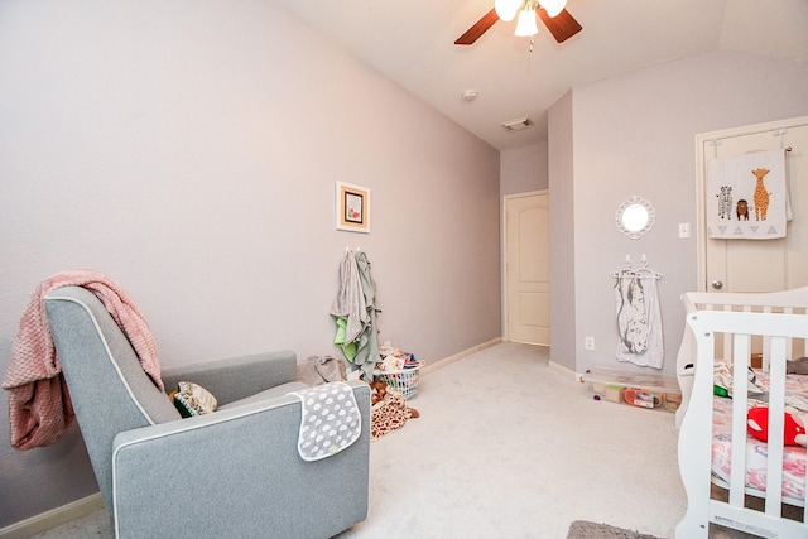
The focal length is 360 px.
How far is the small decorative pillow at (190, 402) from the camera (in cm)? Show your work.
Edges: (170, 399), (216, 399)
True size ≈ 18.0 cm
Size in pixels = 216 - 170 = 46 px
Distance = focal length × true size / size in pixels = 360 × 18.0 / 46 = 140.9 cm
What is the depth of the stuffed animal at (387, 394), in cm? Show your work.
Edges: (371, 382), (418, 418)
True size ≈ 43.0 cm
Size in pixels = √((418 - 371)² + (418 - 382)²) = 59 px
Distance = focal length × true size / size in pixels = 360 × 43.0 / 59 = 262.4 cm
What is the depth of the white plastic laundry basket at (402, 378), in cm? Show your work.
Edges: (375, 375), (420, 375)
True size ≈ 34.1 cm
Size in pixels = 420 - 375 = 45 px
Distance = focal length × true size / size in pixels = 360 × 34.1 / 45 = 272.8 cm
